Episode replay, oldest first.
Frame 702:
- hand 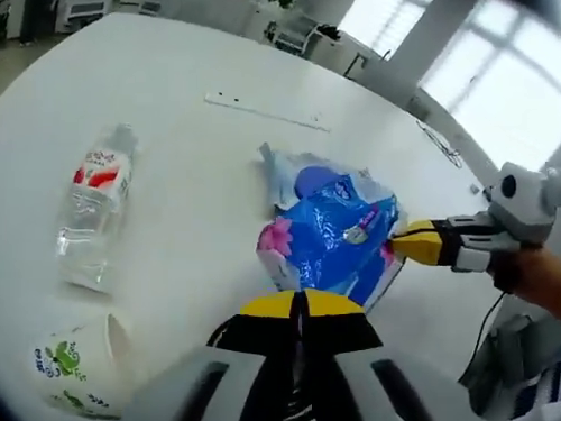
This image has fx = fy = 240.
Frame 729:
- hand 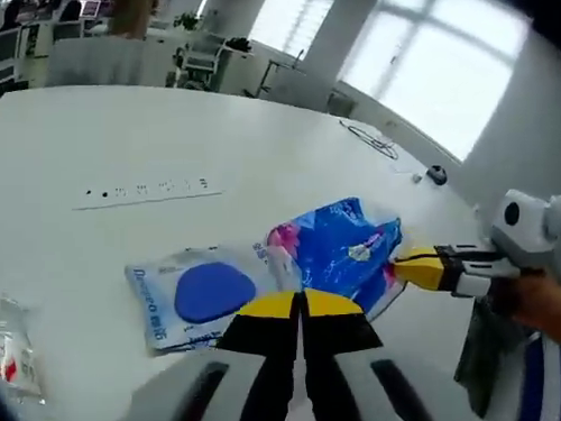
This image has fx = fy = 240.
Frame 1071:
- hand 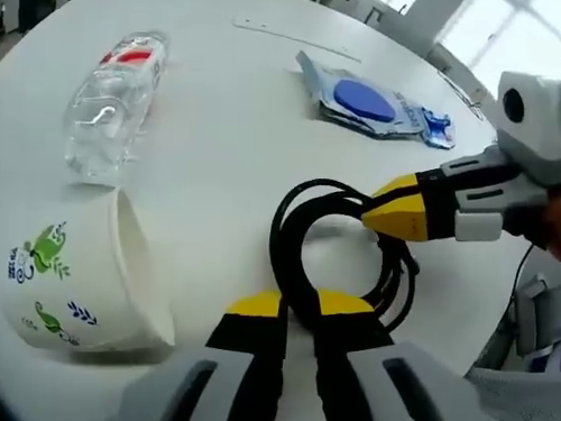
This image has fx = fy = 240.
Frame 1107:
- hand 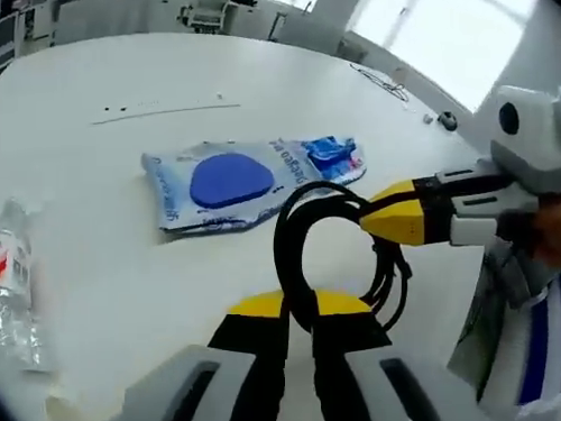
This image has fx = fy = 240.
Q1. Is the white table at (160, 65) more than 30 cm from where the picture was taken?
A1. Yes

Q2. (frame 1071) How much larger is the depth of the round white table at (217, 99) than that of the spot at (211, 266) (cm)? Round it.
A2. Around 7 cm, I think.

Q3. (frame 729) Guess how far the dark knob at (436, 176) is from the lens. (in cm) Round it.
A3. The depth is 124 cm.

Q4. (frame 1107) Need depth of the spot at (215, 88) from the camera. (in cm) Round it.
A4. Maybe 45 cm.

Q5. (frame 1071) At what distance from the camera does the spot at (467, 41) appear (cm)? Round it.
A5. Looks like 139 cm.

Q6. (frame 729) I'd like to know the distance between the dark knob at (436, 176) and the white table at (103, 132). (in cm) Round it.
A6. Roughly 162 cm in a straight line.

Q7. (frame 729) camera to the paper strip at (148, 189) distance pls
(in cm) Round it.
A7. It's roughly 37 cm from the lens.

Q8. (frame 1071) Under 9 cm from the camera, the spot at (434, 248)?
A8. No

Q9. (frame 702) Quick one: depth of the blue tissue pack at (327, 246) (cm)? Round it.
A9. I'd estimate 15 cm.

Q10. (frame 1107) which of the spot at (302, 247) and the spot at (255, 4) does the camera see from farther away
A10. The spot at (255, 4) is further away.

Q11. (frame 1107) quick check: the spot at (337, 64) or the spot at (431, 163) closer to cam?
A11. The spot at (431, 163), it seems.

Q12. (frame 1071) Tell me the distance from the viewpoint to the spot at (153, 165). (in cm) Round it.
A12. I'd estimate 15 cm.

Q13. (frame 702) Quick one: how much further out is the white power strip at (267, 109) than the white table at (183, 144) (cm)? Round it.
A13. Roughly 15 cm.

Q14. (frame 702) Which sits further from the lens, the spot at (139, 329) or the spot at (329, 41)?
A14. The spot at (329, 41) is the more distant one.

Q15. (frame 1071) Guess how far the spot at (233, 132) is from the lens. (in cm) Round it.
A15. The camera is 19 cm from the spot at (233, 132).

